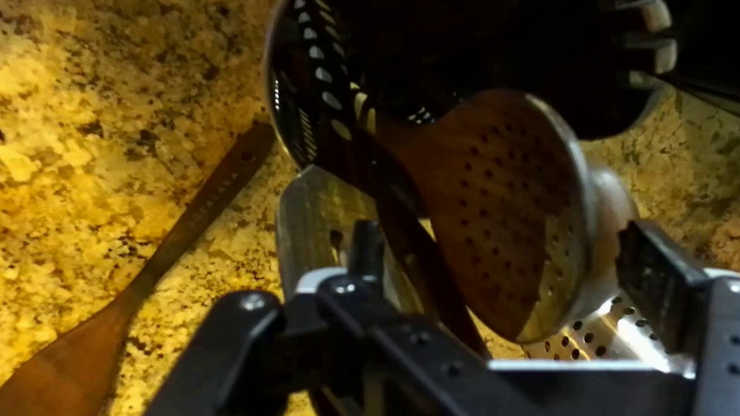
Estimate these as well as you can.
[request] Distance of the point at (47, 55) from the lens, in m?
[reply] 0.349 metres
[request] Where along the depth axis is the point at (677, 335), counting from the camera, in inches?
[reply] 5.1 inches
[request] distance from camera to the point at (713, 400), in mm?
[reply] 73 millimetres
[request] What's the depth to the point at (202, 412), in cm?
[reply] 8.4 centimetres
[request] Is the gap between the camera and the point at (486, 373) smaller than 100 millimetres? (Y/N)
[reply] Y
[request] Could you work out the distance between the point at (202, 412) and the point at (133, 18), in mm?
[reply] 328 millimetres
